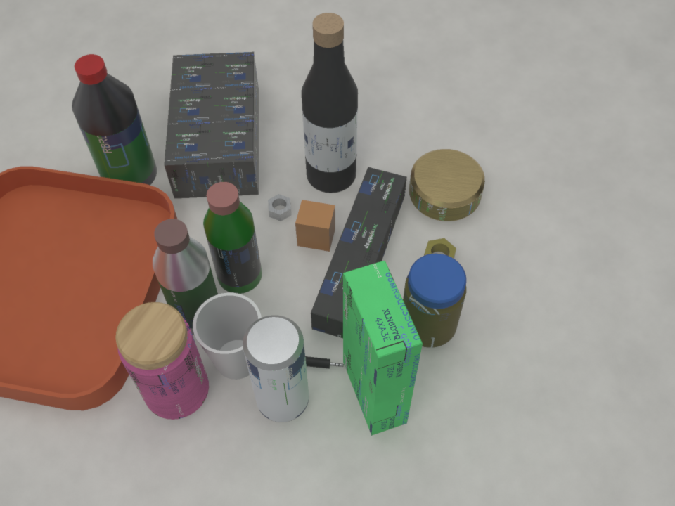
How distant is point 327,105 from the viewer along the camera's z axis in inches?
31.95

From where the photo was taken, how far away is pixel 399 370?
65.8 cm

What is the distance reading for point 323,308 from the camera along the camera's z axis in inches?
31.82

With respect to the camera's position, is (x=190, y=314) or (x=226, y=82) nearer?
(x=190, y=314)

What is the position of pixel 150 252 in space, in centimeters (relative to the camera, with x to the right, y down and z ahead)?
(-21.0, 0.0, 88.7)

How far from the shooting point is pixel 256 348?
68.0cm

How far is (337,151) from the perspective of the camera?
870mm

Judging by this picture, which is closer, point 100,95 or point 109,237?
point 100,95

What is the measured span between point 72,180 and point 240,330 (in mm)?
284

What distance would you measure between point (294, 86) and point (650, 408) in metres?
0.573

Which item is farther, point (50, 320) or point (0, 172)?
point (0, 172)

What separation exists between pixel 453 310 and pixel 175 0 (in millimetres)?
641

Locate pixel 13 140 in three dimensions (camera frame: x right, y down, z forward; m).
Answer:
(-0.401, -0.139, 0.980)

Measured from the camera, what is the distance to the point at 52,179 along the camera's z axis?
923mm

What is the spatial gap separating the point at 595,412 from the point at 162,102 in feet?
2.086

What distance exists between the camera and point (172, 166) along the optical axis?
34.64 inches

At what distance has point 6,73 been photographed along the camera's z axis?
1.041 meters
